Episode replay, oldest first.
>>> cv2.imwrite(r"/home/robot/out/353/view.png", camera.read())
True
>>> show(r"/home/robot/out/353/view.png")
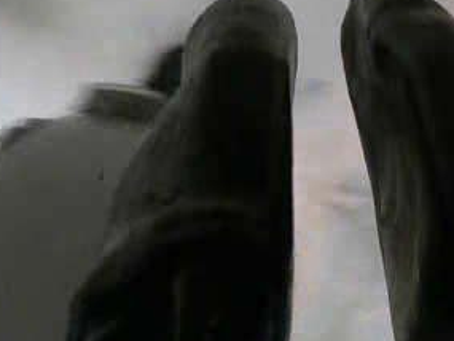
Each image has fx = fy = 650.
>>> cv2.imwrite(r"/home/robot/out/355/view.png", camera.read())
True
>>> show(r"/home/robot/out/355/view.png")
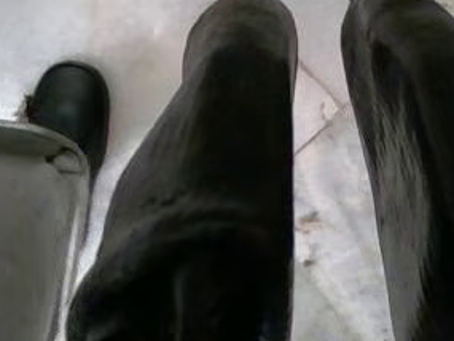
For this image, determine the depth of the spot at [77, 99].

25.0 inches

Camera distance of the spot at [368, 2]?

3.5 inches

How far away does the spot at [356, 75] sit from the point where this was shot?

3.7 inches

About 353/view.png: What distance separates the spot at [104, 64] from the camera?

25.2 inches

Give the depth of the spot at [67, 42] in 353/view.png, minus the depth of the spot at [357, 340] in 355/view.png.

-4.7 inches

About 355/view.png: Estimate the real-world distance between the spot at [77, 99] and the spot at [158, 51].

3.5 inches

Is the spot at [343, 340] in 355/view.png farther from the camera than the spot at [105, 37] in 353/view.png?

yes

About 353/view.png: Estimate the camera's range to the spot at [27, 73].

25.3 inches

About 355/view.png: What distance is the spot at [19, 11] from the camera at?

25.1 inches

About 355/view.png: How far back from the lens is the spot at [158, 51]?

25.5 inches

